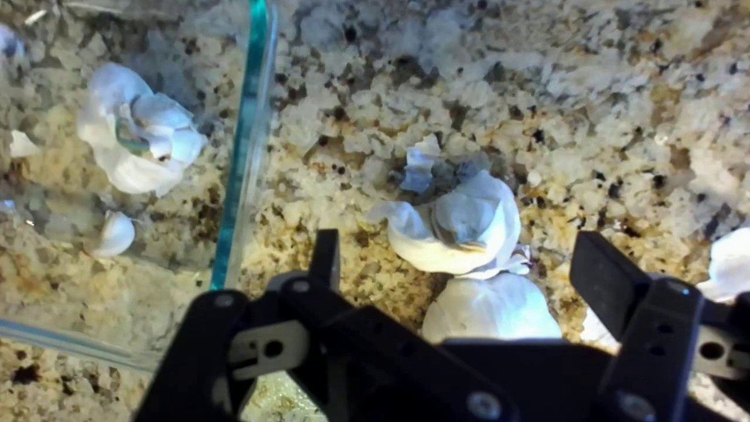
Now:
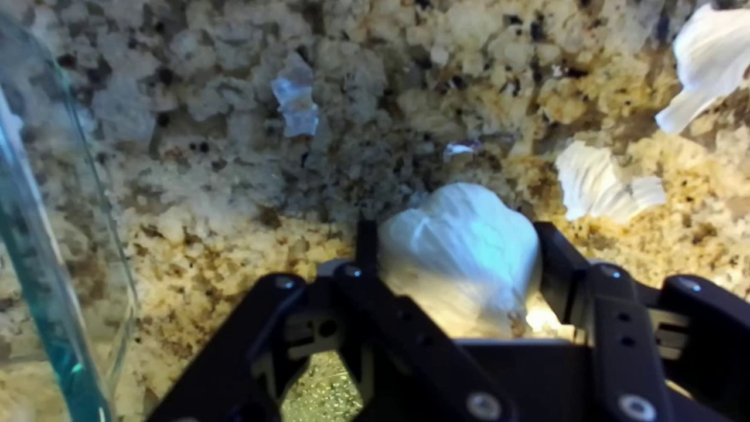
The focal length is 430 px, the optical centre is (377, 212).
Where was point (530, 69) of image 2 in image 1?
[597, 215]
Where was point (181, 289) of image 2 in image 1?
[277, 260]
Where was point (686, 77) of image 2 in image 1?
[714, 272]
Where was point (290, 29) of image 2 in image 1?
[438, 117]
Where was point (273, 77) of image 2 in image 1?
[411, 144]
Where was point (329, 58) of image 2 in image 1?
[455, 148]
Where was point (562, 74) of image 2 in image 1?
[620, 228]
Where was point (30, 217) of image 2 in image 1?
[244, 183]
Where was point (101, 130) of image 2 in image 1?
[279, 131]
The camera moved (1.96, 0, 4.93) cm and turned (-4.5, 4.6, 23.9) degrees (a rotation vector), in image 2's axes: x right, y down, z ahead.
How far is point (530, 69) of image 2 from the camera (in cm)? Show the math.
Same point in image 1: (597, 215)
Lens distortion: small
Without the rotation = (597, 215) rotated by (4.5, -4.6, -23.9) degrees = (534, 102)
Disparity in y = 102 - 69 = 33 px
Pixels from centre = 102 - 212 = -110 px
Depth = (focal length * move down - pixels from centre * move ahead) / disparity = (430 * 0 - (-110) * 4.93) / 33 = (0 - (-542.3)) / 33 = 542.3 / 33 = 16.4 cm
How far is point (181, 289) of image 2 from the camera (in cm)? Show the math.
Same point in image 1: (277, 260)
Lens distortion: small
Without the rotation = (277, 260) rotated by (4.5, -4.6, -23.9) degrees = (264, 271)
Disparity in x = 264 - 181 = 83 px
Pixels from centre = 264 - 377 = -113 px
Depth = (focal length * move right - pixels from centre * move ahead) / disparity = (430 * 1.96 - (-113) * 4.93) / 83 = (842.8 - (-557.09)) / 83 = 1399.89 / 83 = 16.9 cm
